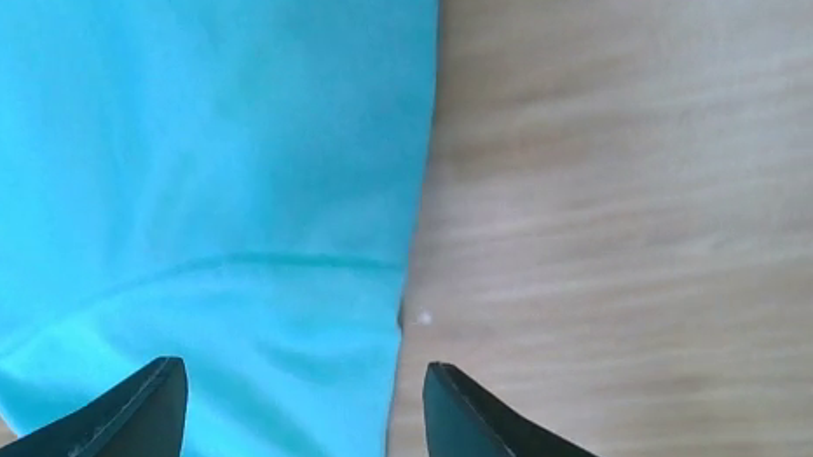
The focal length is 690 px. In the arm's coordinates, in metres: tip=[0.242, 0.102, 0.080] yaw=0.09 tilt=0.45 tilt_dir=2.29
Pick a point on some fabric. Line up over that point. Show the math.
Fabric: at (88, 128)
Going straight down, the gripper lands at: (367, 245)
Error right in the image ≈ -0.090 m
Error up in the image ≈ 0.030 m
Image right, in the arm's axes = (cos(yaw), sin(yaw)) = (cos(0.09), sin(0.09)) = (0.996, 0.090)
Image up, in the arm's axes = (-sin(yaw), cos(yaw)) = (-0.090, 0.996)
Move = error right · image right + error up · image up = -0.090 · (0.996, 0.090) + 0.030 · (-0.090, 0.996) = (-0.092, 0.022) m
New position = tip + move = (0.242, 0.102) + (-0.092, 0.022) = (0.150, 0.124) m
Length of the move = √((-0.092)² + 0.022²) = 0.095 m
Lined up already (within 0.02 m)? 0.095 ≥ 0.02, so no
